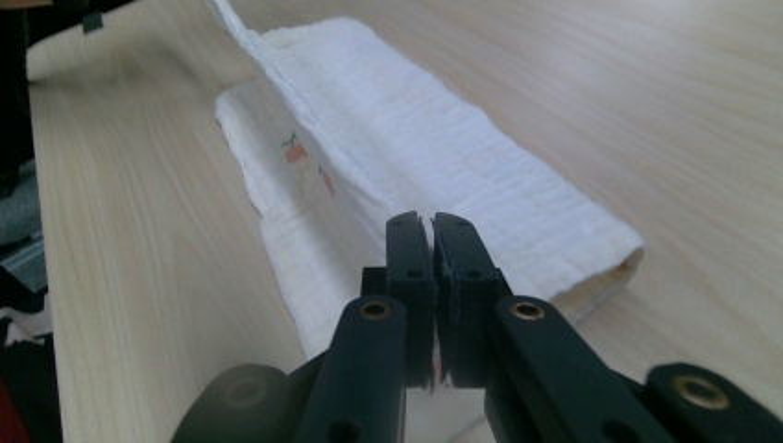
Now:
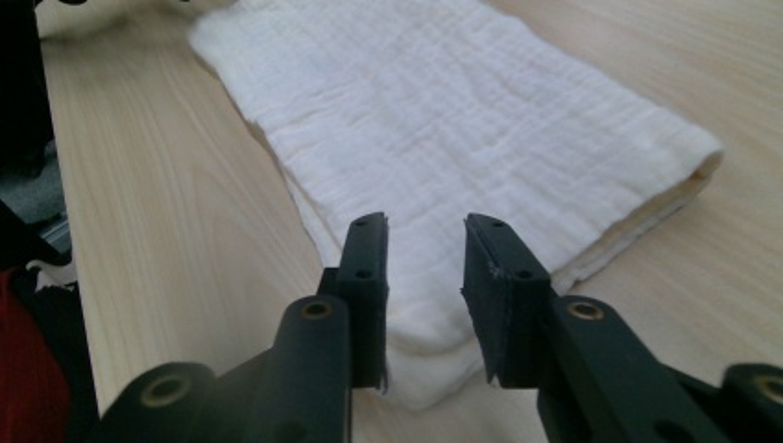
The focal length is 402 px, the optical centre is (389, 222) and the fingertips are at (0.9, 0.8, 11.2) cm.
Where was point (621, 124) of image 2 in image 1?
[565, 211]
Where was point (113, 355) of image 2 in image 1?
[86, 430]
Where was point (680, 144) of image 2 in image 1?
[613, 236]
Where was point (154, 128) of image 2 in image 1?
[139, 193]
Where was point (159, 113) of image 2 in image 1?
[145, 179]
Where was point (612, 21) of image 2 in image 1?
[562, 117]
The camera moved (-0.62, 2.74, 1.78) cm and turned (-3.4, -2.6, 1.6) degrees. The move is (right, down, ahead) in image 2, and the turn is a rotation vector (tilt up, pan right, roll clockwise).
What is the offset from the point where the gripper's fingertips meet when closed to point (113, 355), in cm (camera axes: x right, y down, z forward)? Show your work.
In image 1: (86, 430)
Lens distortion: small
Without the rotation = (86, 430) rotated by (3.4, 2.6, -1.6) degrees = (127, 402)
Disparity in y = 402 - 355 = 47 px
Pixels from centre = 402 - 222 = 180 px
Depth = (focal length * move down - pixels from centre * move ahead) / disparity = (402 * 2.74 - 180 * 1.78) / 47 = (1101.48 - 320.4) / 47 = 781.08 / 47 = 16.6 cm
Right of the camera = (x - centre x) * depth / focal length = (113 - 389) * 16.6 / 402 = -11.4 cm
Down from the camera = (y - centre y) * depth / focal length = (355 - 222) * 16.6 / 402 = 5.5 cm
From the fingertips = (right, down, depth) - fingertips = (-11.4, 5.5, 16.6) - (0.9, 0.8, 11.2) = (-12.3, 4.7, 5.4) cm
Between the fingers? no
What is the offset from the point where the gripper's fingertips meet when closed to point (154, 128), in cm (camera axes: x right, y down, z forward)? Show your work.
In image 1: (139, 193)
Lens distortion: small
Without the rotation = (139, 193) rotated by (3.4, 2.6, -1.6) degrees = (161, 177)
Disparity in y = 177 - 128 = 49 px
Pixels from centre = 177 - 222 = -45 px
Depth = (focal length * move down - pixels from centre * move ahead) / disparity = (402 * 2.74 - (-45) * 1.78) / 49 = (1101.48 - (-80.1)) / 49 = 1181.58 / 49 = 24.1 cm
Right of the camera ≈ -14.3 cm
Down from the camera ≈ -5.7 cm
From the fingertips = (right, down, depth) - fingertips = (-14.3, -5.7, 24.1) - (0.9, 0.8, 11.2) = (-15.2, -6.5, 12.9) cm
Between the fingers? no
